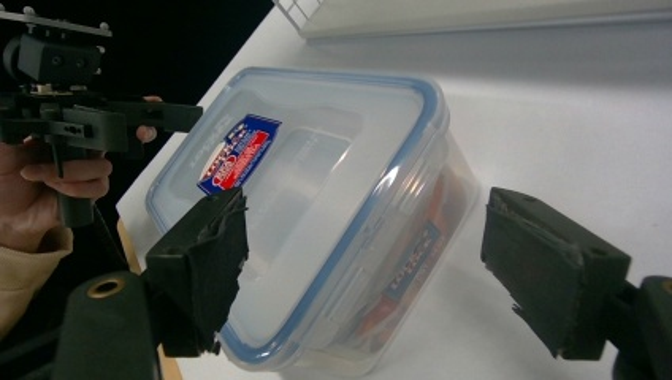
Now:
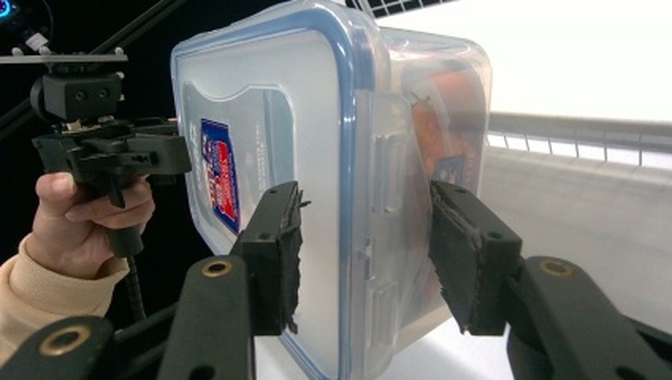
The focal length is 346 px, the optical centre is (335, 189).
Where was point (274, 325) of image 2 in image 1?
on the gripper
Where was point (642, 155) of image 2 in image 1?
out of view
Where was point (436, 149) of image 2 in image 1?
moved
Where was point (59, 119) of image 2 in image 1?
moved
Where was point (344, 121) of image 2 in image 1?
moved
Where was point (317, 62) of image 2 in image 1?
moved
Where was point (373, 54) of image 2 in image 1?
moved
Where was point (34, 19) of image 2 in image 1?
out of view
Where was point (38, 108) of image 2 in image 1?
moved
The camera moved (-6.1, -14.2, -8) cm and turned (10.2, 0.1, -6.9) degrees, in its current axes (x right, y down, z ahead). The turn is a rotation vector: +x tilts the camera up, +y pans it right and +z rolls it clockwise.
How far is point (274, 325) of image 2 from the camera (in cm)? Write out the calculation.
In image 1: it moves with the camera, so can't triangulate
Depth ~ 7.5 cm
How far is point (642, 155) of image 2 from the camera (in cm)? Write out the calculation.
In image 1: out of view, so can't triangulate
Depth ~ 33.2 cm
